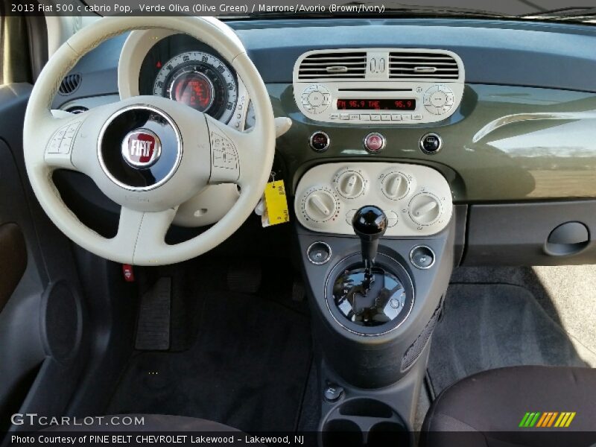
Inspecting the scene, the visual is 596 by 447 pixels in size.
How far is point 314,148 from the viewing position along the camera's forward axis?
5.28 feet

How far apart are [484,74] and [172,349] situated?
4.91 feet

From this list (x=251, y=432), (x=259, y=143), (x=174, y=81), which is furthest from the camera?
(x=251, y=432)

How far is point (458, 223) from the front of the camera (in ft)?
5.73

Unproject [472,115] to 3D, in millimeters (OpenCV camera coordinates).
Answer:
(450, -279, 1540)

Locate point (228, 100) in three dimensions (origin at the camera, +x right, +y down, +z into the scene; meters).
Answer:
(-0.17, -0.30, 1.44)

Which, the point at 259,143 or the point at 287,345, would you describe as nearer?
the point at 259,143

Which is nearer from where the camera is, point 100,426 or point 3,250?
point 100,426

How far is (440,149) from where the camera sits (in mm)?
1569

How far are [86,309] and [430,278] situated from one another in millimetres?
1142

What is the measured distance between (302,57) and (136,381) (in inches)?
52.5

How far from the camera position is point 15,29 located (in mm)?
1814

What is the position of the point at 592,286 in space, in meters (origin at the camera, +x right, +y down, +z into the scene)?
(1.14, 0.24, 2.31)

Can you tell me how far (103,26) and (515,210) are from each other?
1187 mm

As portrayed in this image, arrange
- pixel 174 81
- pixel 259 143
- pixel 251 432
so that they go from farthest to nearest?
1. pixel 251 432
2. pixel 174 81
3. pixel 259 143

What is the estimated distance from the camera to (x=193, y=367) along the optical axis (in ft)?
7.37

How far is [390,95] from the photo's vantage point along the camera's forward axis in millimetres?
1544

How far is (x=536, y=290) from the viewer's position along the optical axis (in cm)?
236

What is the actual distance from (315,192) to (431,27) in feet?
1.81

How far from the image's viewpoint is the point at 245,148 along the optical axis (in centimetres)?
122

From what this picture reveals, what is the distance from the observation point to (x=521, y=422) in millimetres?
1292

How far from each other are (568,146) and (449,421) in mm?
771
